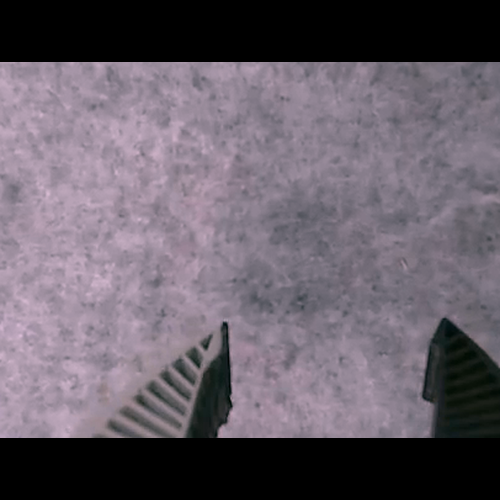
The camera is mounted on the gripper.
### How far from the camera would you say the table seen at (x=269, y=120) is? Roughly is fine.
124 mm.

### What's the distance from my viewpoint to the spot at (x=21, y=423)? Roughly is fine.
144 mm.

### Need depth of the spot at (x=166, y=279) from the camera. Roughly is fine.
135 mm.

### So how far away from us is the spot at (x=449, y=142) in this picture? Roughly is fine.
126 mm.

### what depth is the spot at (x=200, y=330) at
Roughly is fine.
138 mm.

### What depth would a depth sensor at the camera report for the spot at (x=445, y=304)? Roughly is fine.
135 mm.

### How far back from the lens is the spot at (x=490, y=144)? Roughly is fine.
126 mm.

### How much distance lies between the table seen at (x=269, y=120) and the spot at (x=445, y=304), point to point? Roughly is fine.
62 mm.

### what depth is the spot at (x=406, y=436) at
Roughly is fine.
143 mm.

